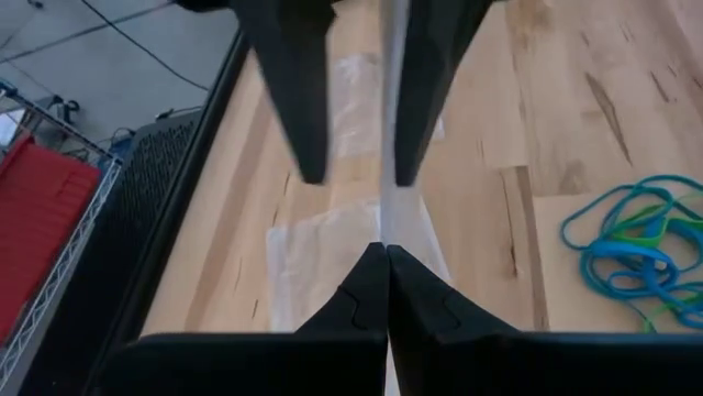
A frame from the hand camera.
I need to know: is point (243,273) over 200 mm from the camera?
yes

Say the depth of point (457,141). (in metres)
The camera is 0.328 m from point (457,141).

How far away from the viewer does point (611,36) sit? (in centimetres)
Somewhere near 32.5 cm.

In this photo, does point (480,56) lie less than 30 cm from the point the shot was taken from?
no

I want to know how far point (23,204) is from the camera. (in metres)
It's about 0.983 m away.

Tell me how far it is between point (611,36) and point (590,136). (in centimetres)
About 11.8 cm.

